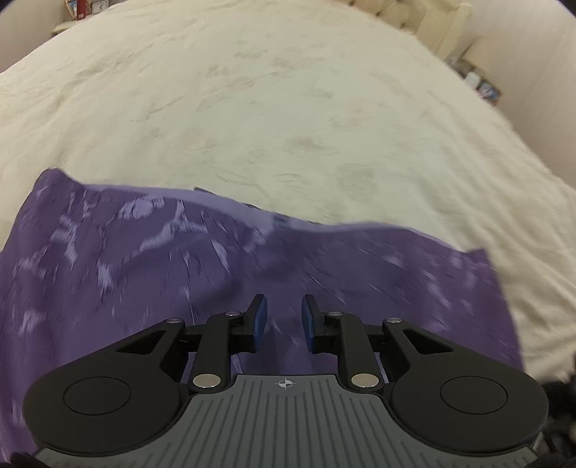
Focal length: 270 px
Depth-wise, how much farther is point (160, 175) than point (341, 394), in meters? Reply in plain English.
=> By about 0.164 m.
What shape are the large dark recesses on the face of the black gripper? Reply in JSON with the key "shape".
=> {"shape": "round"}
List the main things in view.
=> Dark purple-blue material, cream surface, black gripper
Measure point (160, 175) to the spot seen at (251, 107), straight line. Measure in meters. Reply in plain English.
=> Estimated: 0.166 m.
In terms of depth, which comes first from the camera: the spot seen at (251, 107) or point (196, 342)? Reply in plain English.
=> Pretty sure it's point (196, 342).
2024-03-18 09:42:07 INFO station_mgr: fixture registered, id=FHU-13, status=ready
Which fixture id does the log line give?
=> The fixture id in the log line is FHU-13.
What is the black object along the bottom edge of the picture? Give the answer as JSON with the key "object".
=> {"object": "gripper"}
